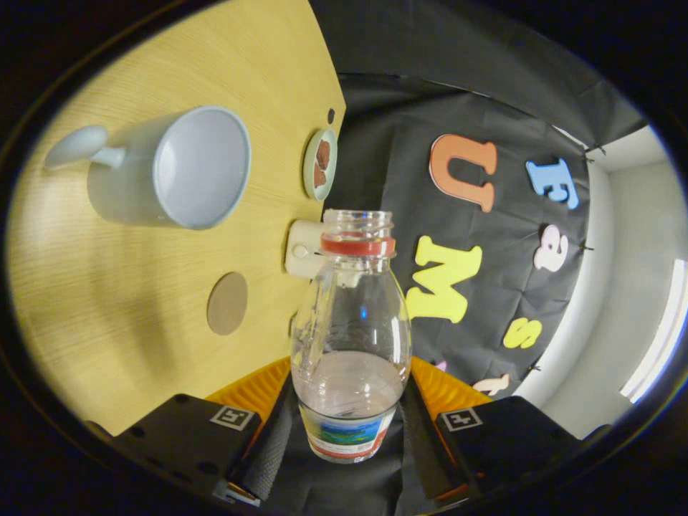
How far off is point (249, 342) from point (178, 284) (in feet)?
0.829

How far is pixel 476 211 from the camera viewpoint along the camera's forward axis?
0.785 m

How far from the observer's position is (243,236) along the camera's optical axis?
13.61 inches

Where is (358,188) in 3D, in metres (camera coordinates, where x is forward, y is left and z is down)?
(0.777, -0.049, -0.276)

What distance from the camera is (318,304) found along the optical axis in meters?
0.097

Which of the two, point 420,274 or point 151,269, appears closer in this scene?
point 151,269

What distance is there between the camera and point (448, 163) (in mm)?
758

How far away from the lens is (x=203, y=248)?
10.11 inches

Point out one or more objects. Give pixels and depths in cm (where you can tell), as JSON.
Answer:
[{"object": "round brown coaster", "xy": [226, 303], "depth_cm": 32.4}, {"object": "small green dish", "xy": [319, 163]}, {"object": "clear plastic bottle", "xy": [350, 337]}, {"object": "pale blue-grey cup", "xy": [170, 168]}, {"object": "wooden table", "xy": [120, 300]}]

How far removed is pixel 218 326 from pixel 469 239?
33.56 inches

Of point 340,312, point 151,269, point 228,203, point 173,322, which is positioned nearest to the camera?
point 340,312

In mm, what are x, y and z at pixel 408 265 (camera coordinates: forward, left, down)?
(816, -231, 30)

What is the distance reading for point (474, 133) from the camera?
0.727 metres

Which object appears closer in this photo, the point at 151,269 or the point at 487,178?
the point at 151,269

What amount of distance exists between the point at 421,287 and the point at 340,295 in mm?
794

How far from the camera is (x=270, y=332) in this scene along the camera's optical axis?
0.519m

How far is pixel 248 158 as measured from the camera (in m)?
0.129

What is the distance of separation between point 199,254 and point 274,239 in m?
0.218
